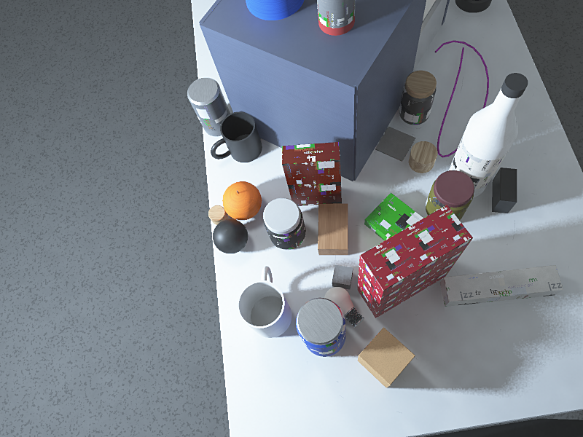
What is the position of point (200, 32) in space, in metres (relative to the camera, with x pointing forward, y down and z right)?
(1.146, -0.450, -0.221)

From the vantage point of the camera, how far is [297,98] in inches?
31.00

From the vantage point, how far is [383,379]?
72.7 centimetres

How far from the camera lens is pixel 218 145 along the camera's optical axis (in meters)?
0.935

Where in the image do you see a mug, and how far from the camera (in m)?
(264, 306), 0.871 m

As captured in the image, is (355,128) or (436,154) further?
(436,154)

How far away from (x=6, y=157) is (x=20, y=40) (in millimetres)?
612

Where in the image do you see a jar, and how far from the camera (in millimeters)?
(284, 223), 826 millimeters

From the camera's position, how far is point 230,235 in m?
0.867

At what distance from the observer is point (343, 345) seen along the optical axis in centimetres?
83.4

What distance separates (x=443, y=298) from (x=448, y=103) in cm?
41.6

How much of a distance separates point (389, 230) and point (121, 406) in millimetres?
1096

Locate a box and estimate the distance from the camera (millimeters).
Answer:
[391, 217], 885 millimeters

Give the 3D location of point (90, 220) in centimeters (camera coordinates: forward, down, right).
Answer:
(174.7, 0.7, -73.9)

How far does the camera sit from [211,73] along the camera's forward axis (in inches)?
43.08

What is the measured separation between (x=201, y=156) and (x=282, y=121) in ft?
3.168

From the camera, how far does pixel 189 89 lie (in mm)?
931

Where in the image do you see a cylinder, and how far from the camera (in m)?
(423, 156), 0.912 m

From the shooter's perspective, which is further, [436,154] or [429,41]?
[429,41]

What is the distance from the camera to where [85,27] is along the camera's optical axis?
2119mm

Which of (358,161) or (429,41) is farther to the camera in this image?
(429,41)
